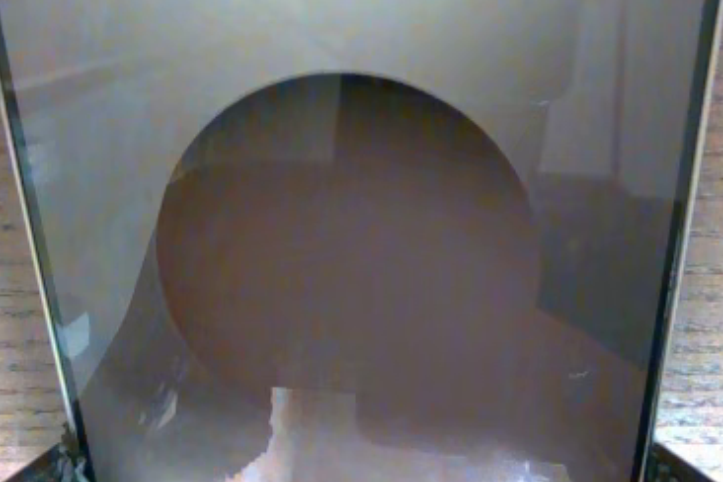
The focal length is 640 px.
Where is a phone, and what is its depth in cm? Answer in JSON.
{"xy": [356, 97], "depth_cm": 7.1}
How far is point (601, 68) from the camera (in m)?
0.070
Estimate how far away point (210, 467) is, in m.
0.086
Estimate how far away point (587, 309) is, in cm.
7.9
